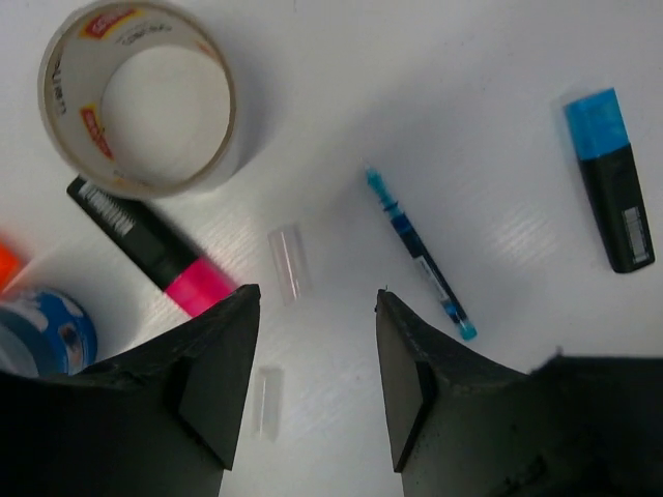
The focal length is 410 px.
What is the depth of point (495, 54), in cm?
22.3
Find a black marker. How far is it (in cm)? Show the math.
Pixel: (595, 119)
Endpoints: (589, 96), (636, 270)
Apparent size = √((636 - 589)² + (270 - 96)²) = 180 px
Physical size ≈ 10.3 cm
Depth = focal length × physical size / apparent size = 410 × 10.3 / 180 = 23.5 cm
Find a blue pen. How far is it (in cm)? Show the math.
Pixel: (399, 220)
Endpoints: (367, 168), (472, 338)
Apparent size = √((472 - 367)² + (338 - 168)²) = 200 px
Physical size ≈ 11.6 cm
Depth = focal length × physical size / apparent size = 410 × 11.6 / 200 = 23.8 cm
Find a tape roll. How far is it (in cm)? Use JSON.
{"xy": [105, 33], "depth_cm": 18.2}
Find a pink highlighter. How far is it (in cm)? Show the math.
Pixel: (197, 285)
Endpoints: (131, 260), (165, 223)
Apparent size = √((165 - 131)² + (260 - 223)²) = 50 px
Physical size ≈ 2.6 cm
Depth = focal length × physical size / apparent size = 410 × 2.6 / 50 = 21.3 cm
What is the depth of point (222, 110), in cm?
21.7
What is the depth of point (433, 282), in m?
0.230
